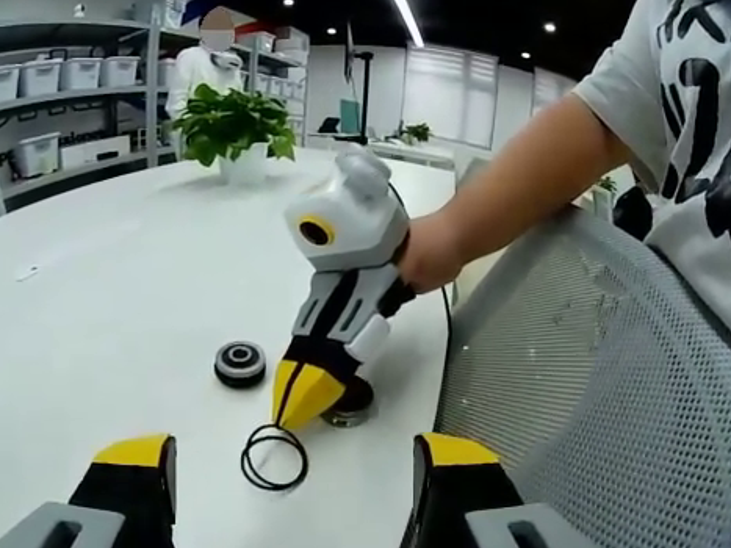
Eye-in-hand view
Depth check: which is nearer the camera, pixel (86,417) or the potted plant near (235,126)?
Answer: Pixel (86,417)
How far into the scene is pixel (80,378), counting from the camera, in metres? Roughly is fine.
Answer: 0.20 metres
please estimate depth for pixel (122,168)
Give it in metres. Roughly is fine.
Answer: 2.18 metres
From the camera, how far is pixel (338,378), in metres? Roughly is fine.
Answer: 0.20 metres
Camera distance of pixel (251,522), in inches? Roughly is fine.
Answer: 6 inches
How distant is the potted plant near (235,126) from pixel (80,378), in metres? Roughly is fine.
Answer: 0.76 metres
